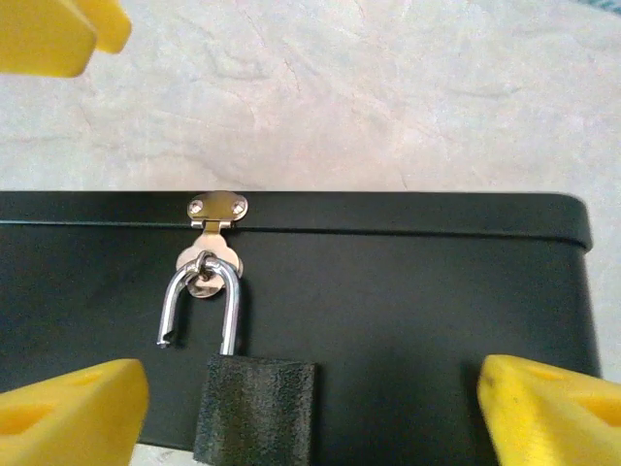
**what move, relative to the hand itself, reaches the dark box at pixel x=437, y=291
(Unit: cm) Number only. Positive means right and up and forward.**
[+3.8, +0.6, +2.8]

